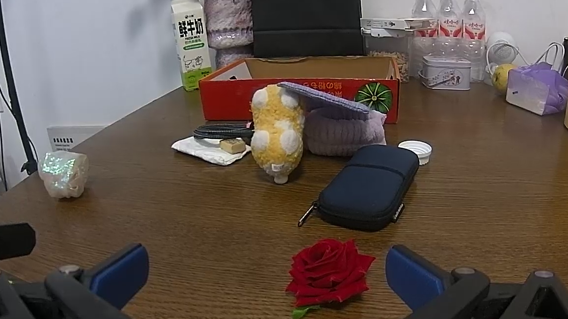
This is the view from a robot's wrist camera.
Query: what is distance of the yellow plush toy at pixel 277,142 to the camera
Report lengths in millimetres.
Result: 373 mm.
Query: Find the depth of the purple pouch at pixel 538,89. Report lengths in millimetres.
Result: 539 mm.
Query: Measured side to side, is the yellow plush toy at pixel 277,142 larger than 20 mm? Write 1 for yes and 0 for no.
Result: 1
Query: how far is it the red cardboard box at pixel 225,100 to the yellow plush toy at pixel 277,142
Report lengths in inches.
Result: 10.4 in.
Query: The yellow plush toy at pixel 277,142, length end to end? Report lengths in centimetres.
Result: 10.6 cm.
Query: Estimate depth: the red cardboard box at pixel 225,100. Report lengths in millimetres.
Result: 610 mm.
